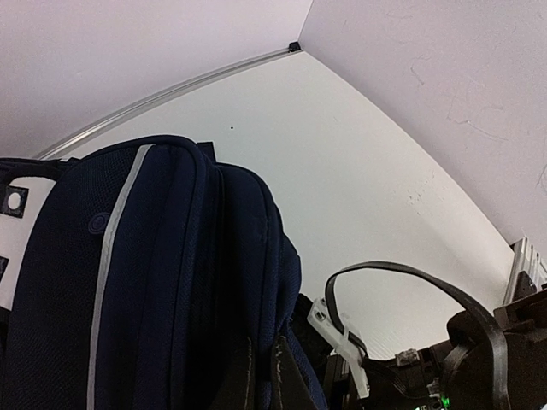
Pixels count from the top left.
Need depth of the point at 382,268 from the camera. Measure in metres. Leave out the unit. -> 0.392
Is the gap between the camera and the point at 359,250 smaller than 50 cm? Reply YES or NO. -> YES
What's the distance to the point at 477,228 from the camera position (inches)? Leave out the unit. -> 19.6
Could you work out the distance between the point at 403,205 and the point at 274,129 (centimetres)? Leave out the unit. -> 26.2
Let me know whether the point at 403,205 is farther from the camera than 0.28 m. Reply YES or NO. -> YES
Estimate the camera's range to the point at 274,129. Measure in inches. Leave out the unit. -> 19.2
